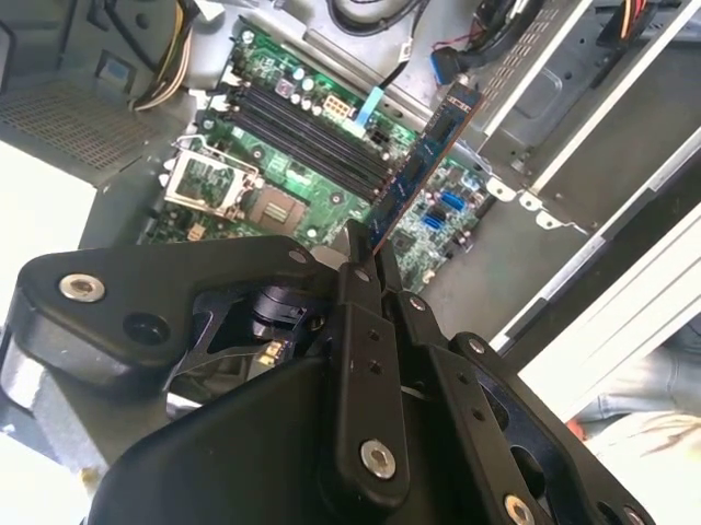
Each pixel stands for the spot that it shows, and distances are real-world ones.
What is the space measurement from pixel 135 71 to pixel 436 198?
25.8 cm

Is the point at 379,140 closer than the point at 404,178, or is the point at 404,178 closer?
the point at 404,178

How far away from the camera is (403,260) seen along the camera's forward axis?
40.5 centimetres

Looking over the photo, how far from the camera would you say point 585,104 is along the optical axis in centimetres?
33.7

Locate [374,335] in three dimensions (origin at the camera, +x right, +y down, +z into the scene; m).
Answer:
(0.005, 0.016, 0.093)

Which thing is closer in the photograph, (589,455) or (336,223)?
(589,455)

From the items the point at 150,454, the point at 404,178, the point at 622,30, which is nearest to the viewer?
the point at 150,454

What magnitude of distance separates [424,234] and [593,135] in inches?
5.97

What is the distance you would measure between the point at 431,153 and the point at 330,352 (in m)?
0.08

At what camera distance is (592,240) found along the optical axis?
23.3 cm

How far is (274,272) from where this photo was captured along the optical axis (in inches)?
4.08

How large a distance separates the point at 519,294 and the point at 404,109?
17.0 centimetres

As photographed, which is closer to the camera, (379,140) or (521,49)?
(521,49)

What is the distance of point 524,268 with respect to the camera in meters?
0.31

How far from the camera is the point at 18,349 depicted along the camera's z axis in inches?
2.65

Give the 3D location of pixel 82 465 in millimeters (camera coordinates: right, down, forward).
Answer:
(-39, 30, 62)

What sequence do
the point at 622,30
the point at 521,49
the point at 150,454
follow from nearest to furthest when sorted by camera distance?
the point at 150,454
the point at 521,49
the point at 622,30

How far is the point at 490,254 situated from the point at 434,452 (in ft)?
0.97

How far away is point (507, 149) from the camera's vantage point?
1.214 feet

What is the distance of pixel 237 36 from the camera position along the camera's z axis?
319mm

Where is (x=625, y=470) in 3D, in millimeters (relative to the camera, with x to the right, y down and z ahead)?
(531, 402, 823)

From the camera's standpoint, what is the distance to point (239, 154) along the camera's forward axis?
0.35 metres

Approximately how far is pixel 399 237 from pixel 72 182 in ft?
0.84
